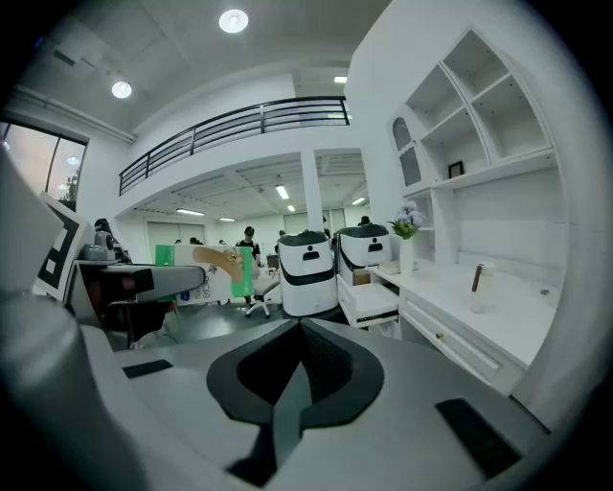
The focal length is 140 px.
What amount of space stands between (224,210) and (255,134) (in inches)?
109.17

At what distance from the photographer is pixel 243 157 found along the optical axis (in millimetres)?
2053

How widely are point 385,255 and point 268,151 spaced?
87.96 inches

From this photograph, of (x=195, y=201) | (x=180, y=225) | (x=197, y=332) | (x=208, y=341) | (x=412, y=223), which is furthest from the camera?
(x=180, y=225)

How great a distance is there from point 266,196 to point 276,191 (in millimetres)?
388

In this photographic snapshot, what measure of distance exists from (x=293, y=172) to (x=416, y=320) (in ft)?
11.31

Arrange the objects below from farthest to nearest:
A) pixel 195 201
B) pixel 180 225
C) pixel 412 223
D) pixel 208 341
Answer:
pixel 180 225 > pixel 195 201 > pixel 412 223 > pixel 208 341

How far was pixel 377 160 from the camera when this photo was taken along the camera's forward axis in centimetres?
160.7

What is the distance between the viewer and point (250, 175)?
297.3 centimetres

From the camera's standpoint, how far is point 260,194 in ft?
12.75

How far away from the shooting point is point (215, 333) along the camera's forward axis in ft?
5.03

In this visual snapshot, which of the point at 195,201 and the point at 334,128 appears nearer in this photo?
the point at 334,128

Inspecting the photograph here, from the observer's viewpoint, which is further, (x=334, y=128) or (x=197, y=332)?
(x=334, y=128)

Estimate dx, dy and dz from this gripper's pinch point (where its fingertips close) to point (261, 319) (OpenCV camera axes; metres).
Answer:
(-0.576, 0.951, 1.713)

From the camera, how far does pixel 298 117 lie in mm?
2136

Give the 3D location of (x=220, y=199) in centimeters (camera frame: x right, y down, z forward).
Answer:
(-245.9, -135.8, 381.4)

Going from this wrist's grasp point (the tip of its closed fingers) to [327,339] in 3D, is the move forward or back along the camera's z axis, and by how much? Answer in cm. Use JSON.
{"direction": "back", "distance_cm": 3.5}

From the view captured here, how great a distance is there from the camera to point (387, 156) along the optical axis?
4.549 feet

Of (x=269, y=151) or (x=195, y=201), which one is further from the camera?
(x=195, y=201)

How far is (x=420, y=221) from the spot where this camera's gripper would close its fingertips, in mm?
751

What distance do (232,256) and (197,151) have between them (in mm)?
3379

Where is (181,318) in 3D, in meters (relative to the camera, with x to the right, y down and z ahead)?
(-2.096, 1.236, 1.878)

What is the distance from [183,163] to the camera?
2057 mm

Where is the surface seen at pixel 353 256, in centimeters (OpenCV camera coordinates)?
(50.8, 10.6, 145.4)

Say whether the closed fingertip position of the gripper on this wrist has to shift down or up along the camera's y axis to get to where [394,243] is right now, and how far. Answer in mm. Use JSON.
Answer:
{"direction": "up", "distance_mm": 90}

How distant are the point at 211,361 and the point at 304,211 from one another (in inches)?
189.76

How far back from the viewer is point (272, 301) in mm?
2175
